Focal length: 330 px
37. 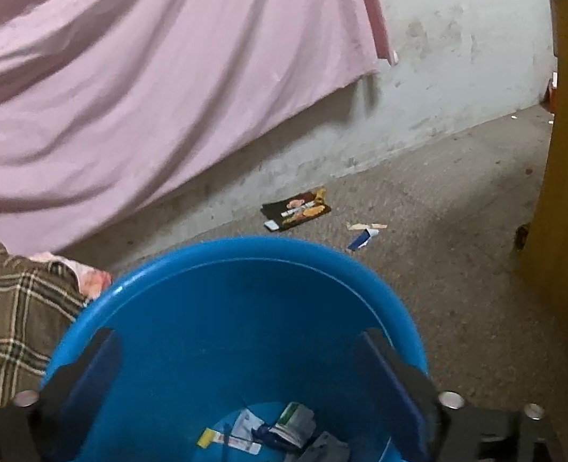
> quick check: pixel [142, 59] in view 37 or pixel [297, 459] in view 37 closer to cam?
pixel [297, 459] in view 37
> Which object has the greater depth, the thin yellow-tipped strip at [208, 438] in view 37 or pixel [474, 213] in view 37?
pixel [474, 213] in view 37
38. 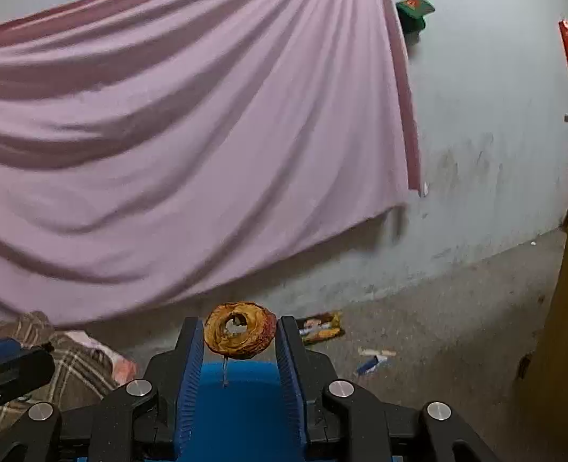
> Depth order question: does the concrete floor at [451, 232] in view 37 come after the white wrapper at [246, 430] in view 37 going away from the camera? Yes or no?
yes
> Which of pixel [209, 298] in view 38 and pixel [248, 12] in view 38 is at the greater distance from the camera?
pixel [209, 298] in view 38
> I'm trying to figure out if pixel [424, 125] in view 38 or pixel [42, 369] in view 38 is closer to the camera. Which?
pixel [42, 369] in view 38
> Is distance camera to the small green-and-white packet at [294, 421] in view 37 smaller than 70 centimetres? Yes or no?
yes
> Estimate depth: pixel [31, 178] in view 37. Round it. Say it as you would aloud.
sixty-seven centimetres
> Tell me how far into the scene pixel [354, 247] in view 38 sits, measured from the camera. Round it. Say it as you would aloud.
one hundred eighteen centimetres
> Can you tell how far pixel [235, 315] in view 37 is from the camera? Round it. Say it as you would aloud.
thirty-three centimetres
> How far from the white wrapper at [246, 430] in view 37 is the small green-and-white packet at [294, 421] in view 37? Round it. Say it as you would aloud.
six centimetres
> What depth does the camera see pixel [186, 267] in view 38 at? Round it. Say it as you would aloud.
ninety centimetres
